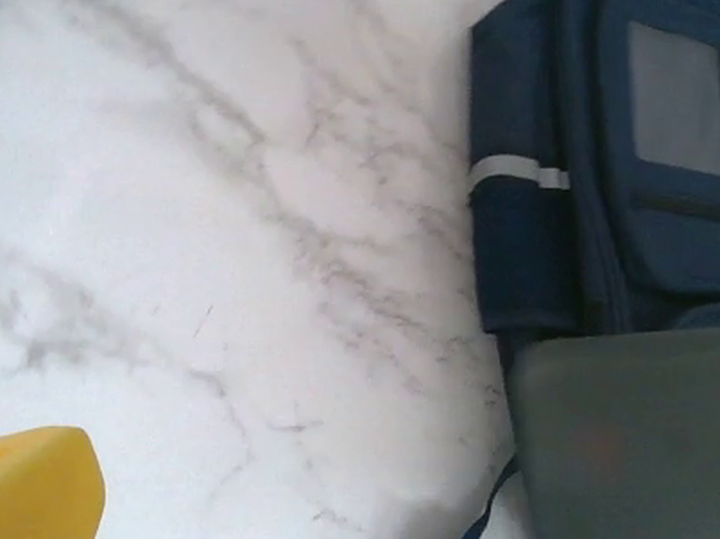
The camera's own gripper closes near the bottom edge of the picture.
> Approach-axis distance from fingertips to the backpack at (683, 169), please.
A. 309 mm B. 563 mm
A.
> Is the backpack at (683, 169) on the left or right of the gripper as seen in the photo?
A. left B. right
B.
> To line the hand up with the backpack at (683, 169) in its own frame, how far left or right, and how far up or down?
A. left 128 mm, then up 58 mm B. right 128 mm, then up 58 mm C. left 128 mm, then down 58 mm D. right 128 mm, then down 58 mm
D.
